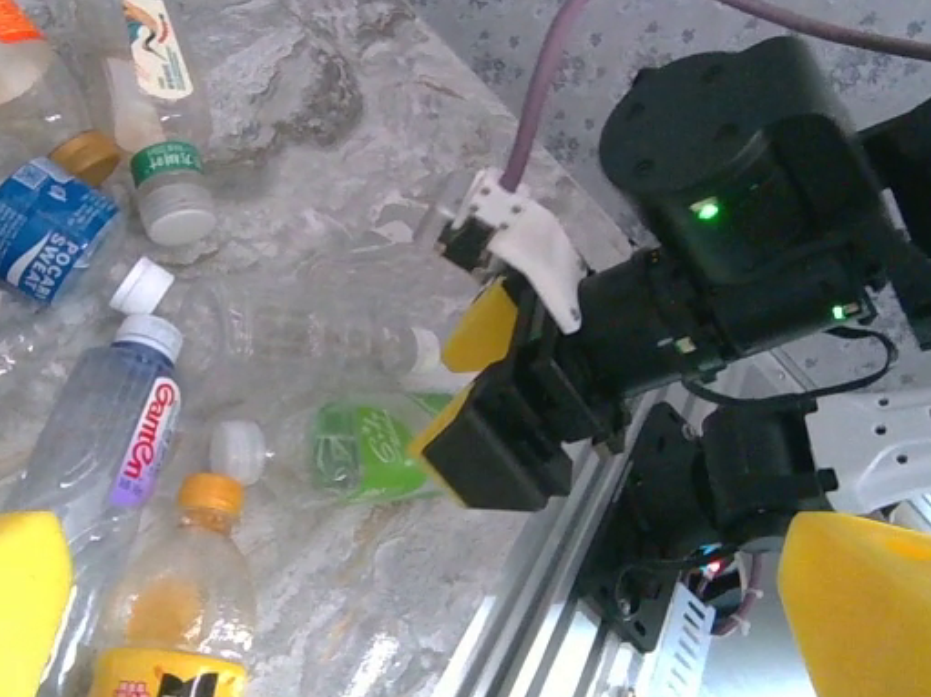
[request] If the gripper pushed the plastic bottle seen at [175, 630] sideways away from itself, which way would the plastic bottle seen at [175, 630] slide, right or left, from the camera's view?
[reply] left
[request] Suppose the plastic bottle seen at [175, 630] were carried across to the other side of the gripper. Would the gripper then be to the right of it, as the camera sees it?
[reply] no
